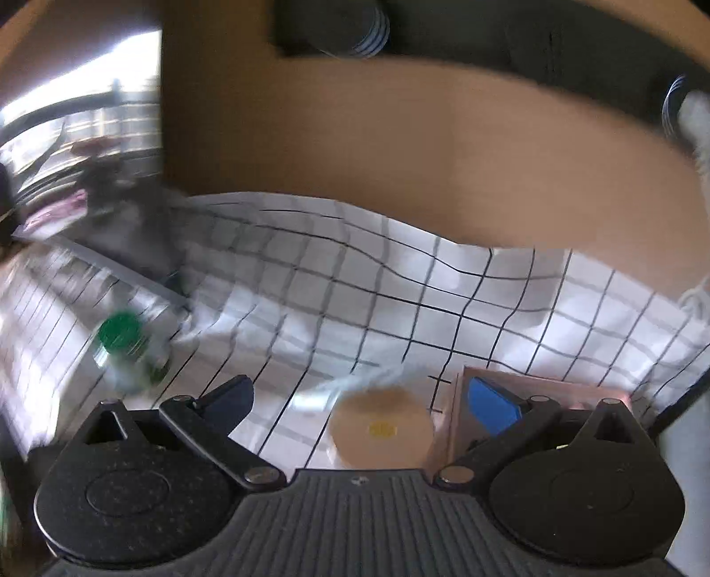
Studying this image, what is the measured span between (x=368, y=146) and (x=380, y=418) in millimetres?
213

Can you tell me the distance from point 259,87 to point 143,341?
30.3 cm

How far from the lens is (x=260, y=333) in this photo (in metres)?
0.349

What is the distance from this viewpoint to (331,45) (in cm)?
18.3

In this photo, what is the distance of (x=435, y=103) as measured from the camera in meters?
0.209

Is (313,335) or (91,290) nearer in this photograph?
(313,335)

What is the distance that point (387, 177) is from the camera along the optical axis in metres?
0.261

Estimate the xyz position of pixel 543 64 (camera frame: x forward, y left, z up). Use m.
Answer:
(0.142, -0.113, 0.147)

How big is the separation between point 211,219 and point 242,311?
0.111 meters

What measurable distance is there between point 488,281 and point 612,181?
0.133 m

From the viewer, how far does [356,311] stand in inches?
13.09

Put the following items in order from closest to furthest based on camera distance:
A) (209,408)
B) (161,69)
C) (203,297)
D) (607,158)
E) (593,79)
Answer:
(209,408) → (593,79) → (607,158) → (161,69) → (203,297)

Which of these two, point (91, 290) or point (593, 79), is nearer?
point (593, 79)

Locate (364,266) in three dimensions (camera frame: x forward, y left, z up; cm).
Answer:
(29.8, -0.2, 3.1)

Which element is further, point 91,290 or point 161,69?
point 91,290

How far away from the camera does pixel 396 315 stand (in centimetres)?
32.0

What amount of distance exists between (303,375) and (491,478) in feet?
0.976

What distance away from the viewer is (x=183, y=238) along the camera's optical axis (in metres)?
0.378

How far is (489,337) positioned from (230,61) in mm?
362

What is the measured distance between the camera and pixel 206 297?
0.390 meters

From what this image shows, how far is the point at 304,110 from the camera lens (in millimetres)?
246

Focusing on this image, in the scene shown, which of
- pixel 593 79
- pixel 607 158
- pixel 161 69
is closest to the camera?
pixel 593 79

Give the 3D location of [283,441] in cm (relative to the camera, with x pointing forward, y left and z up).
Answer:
(31.2, 8.1, -14.5)
